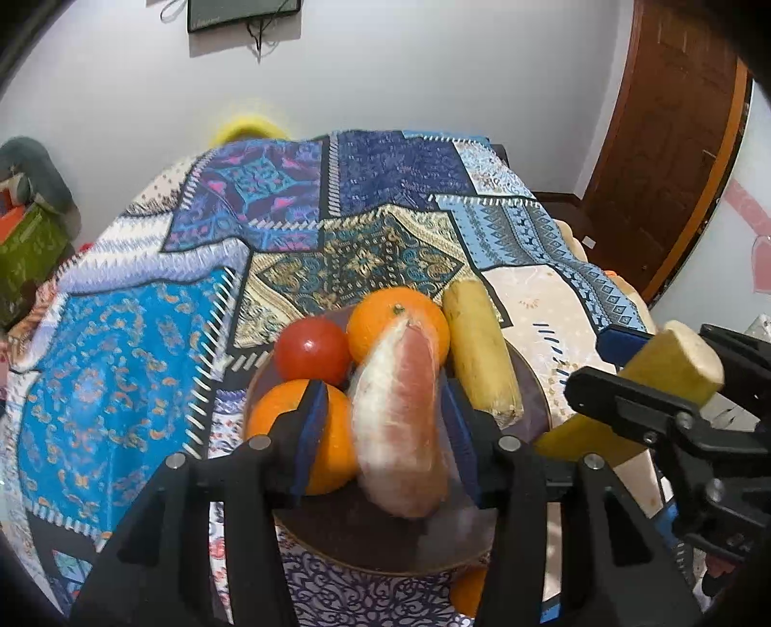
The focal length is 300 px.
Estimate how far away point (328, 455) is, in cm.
12.0
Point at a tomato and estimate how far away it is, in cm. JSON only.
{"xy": [312, 349], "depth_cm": 16.4}
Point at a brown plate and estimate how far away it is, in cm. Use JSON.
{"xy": [338, 525], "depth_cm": 12.1}
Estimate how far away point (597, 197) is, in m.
1.521
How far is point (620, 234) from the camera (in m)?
1.391
